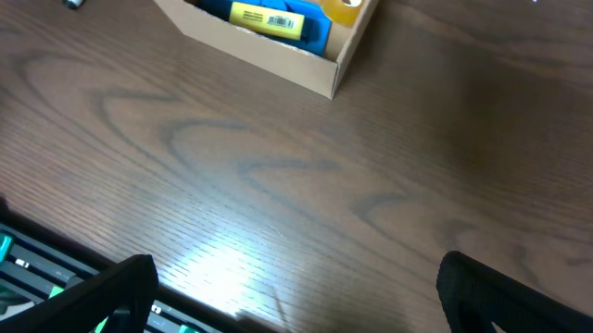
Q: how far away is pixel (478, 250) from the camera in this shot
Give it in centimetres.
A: Roughly 31.9 centimetres
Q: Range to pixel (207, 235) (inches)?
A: Roughly 13.2 inches
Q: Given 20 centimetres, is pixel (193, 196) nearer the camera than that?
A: Nope
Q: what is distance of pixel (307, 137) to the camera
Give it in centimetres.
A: Roughly 33.7 centimetres
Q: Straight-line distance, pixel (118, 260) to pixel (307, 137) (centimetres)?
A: Roughly 25.7 centimetres
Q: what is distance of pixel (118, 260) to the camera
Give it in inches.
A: Roughly 13.4 inches
